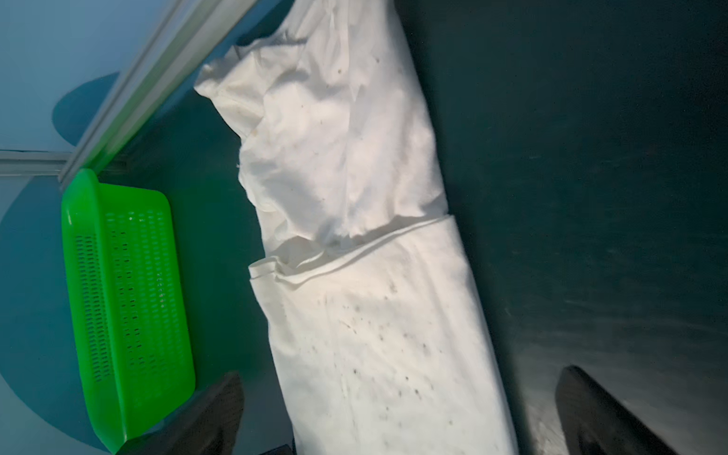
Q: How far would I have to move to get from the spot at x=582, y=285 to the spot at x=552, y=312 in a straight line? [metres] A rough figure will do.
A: Estimated: 0.02 m.
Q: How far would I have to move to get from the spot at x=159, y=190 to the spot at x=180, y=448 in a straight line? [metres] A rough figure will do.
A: Estimated: 0.57 m.
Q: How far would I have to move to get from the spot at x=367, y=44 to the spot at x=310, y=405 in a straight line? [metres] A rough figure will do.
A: Estimated: 0.29 m.
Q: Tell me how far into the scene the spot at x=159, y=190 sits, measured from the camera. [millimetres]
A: It's about 555 mm away.
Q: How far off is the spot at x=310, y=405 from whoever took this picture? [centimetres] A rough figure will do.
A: About 30 cm from the camera.
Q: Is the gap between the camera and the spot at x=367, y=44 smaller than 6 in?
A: no
